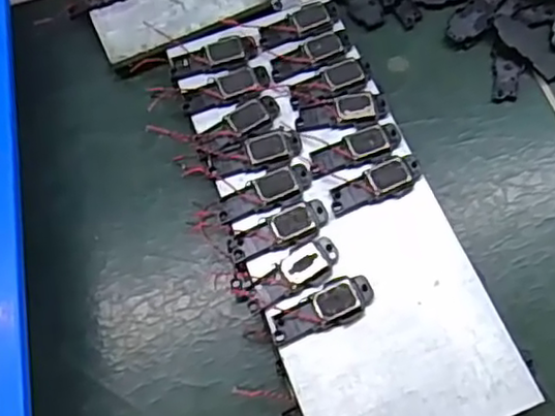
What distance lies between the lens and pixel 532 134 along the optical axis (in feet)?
0.956

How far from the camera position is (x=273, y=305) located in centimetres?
25.4

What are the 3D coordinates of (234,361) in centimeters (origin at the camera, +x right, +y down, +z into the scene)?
(-1.6, 5.9, 26.5)

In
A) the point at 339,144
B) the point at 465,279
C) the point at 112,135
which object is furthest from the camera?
the point at 112,135

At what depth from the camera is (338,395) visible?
240 millimetres

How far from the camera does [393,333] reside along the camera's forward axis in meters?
0.248

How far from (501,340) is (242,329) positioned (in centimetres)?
9.9

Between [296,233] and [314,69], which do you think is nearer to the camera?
[296,233]

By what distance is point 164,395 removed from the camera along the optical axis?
0.263 metres

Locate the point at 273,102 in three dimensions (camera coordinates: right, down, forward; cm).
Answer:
(-0.2, -4.5, 29.0)

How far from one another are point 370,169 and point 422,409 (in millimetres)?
93

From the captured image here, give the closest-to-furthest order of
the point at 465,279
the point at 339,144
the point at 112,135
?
the point at 465,279 < the point at 339,144 < the point at 112,135

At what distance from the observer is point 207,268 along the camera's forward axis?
0.923ft

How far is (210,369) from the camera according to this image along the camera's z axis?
0.869 feet

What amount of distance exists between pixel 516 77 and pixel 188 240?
165 millimetres

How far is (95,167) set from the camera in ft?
1.003

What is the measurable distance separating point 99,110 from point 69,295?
0.089 metres

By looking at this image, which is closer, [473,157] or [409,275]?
[409,275]

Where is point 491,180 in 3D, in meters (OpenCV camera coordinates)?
(0.092, -0.012, 0.285)

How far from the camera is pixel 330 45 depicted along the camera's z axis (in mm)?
296

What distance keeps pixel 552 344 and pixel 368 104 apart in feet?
0.394

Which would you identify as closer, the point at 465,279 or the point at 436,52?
the point at 465,279

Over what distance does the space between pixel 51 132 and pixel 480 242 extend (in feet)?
0.642
